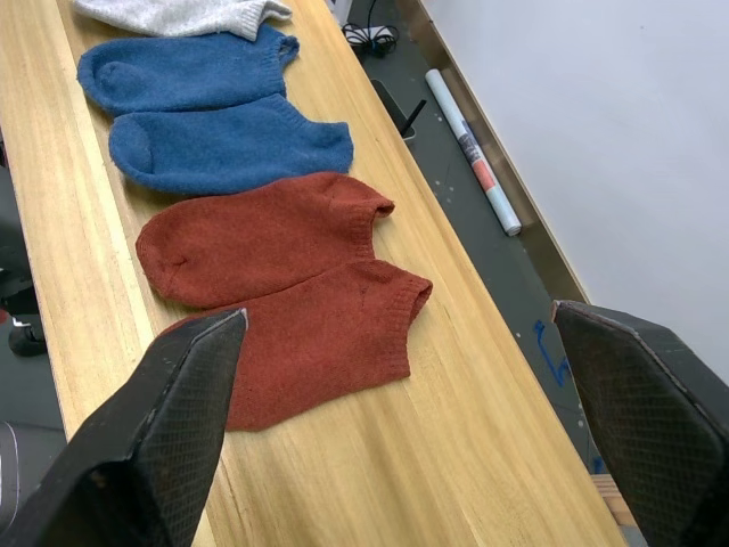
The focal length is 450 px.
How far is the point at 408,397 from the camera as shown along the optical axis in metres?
0.324

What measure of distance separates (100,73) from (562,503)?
1.533 feet

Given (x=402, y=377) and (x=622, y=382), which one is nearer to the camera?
(x=622, y=382)

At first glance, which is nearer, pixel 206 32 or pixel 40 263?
pixel 40 263

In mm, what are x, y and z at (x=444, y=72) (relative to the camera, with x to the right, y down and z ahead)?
(256, -620, 1384)

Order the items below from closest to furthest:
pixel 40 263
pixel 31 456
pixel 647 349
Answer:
pixel 647 349
pixel 40 263
pixel 31 456

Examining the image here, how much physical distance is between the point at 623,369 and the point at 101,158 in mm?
338

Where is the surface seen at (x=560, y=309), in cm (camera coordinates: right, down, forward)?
(4.6, 0.9, 10.2)

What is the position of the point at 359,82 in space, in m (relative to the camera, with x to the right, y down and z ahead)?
(-0.003, -0.174, 0.410)

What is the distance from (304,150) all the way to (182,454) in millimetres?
326

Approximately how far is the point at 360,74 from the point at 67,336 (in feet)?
1.049

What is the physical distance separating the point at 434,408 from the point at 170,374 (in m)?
0.284

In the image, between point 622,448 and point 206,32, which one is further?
point 206,32

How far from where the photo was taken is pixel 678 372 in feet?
0.218

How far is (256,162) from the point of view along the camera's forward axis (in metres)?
0.349

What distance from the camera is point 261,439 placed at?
29.1 centimetres

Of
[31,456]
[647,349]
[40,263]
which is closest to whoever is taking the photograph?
[647,349]

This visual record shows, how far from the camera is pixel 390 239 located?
0.362 meters

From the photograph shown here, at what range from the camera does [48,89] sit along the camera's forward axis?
1.038 ft

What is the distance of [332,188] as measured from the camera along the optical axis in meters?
0.354

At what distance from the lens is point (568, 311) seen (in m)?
0.098

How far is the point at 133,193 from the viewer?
0.305 metres

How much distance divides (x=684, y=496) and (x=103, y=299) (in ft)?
0.957
